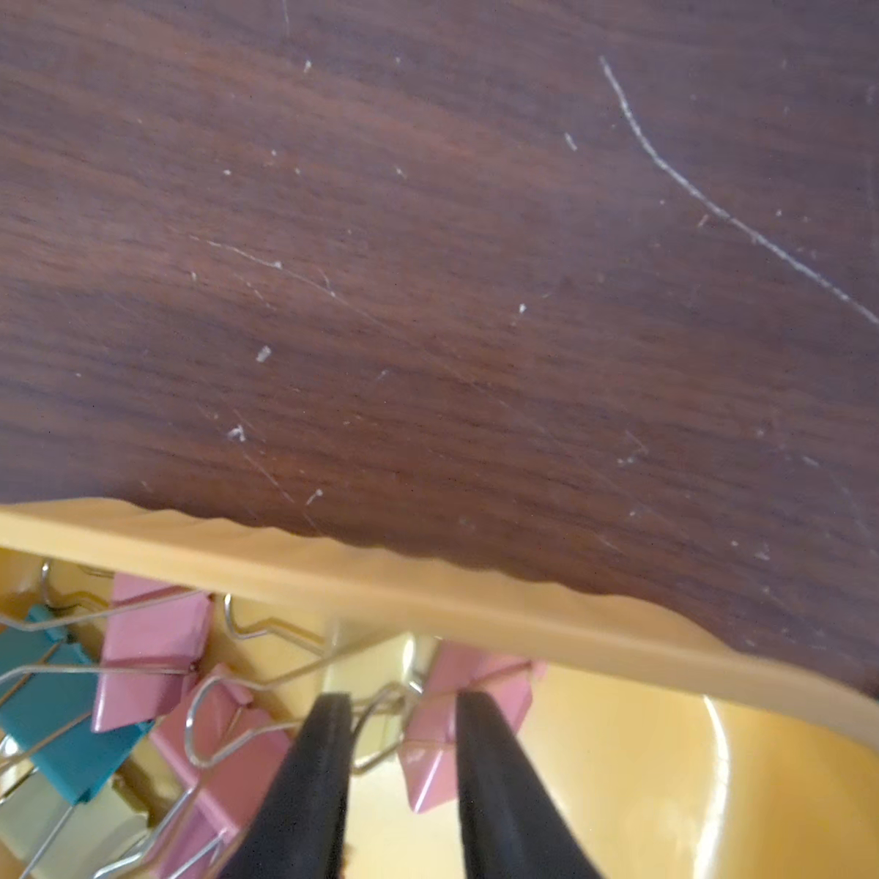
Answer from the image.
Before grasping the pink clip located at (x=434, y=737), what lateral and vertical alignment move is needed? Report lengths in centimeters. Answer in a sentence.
Adjust 1.4 cm right and 3.8 cm down.

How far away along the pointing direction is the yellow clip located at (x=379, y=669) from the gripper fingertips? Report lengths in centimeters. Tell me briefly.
Looks like 3.9 cm.

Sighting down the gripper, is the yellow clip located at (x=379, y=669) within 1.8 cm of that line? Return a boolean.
False

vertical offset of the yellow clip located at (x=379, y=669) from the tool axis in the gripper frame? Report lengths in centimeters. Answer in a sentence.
It's 3.2 cm down.

